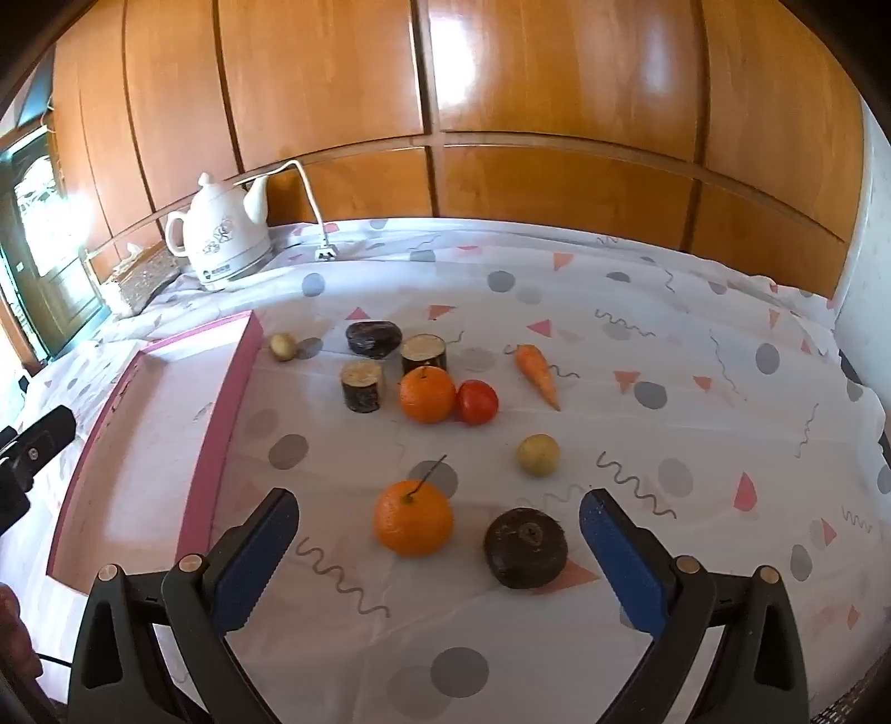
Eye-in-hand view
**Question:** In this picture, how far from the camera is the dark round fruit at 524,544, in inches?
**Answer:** 5.9 in or so.

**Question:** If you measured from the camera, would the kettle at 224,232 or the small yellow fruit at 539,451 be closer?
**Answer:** The small yellow fruit.

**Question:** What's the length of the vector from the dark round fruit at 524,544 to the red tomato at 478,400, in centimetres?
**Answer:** They're about 10.1 cm apart.

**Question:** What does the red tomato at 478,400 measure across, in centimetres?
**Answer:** Best guess: 2.8 cm.

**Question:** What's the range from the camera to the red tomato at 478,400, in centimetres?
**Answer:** Maybe 22.3 cm.

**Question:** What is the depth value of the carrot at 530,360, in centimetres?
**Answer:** It's about 25.9 cm away.

